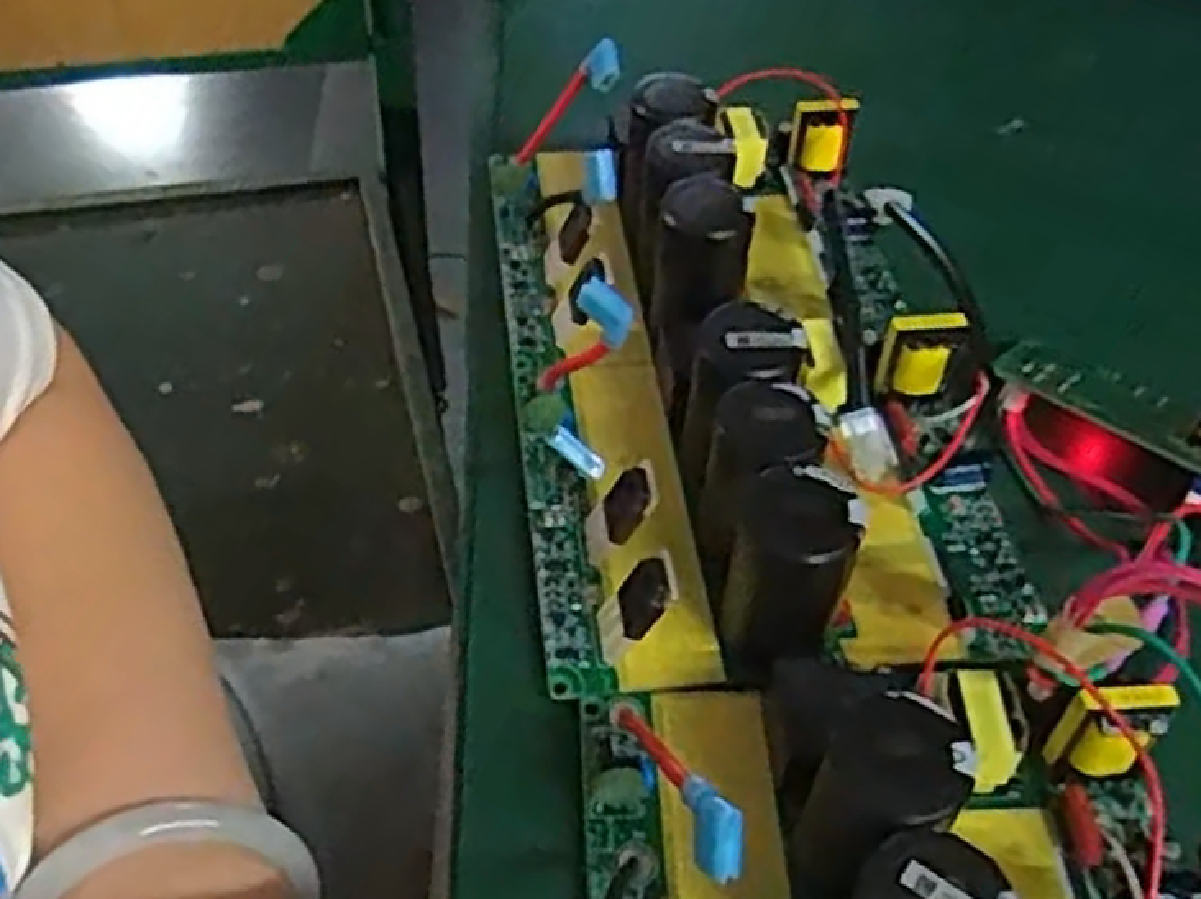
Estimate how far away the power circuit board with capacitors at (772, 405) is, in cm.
37.0
